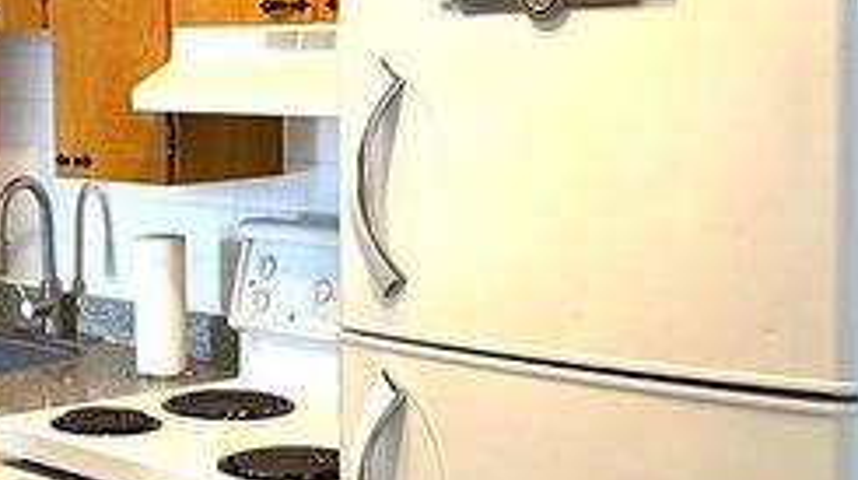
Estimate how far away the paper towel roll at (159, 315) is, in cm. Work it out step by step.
Opposite edges: (160, 231), (159, 380)
True span: about 31.1 cm
Apparent span = sqrt((160 - 159)^2 + (380 - 231)^2) = 149 px
Focal length: about 1550 px
Depth = focal length * true span / apparent span = 1550 * 31.1 / 149 = 323.5 cm
